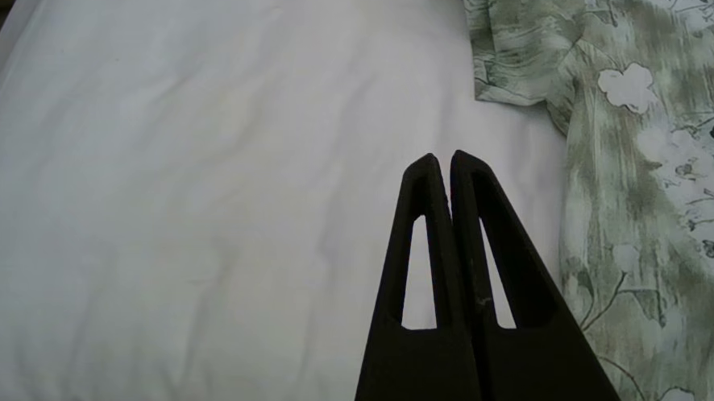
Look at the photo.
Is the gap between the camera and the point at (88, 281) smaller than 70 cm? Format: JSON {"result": true}
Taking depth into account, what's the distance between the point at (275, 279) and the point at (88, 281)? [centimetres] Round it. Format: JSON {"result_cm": 11}
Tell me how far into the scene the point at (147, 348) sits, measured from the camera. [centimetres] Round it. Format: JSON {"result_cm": 30}
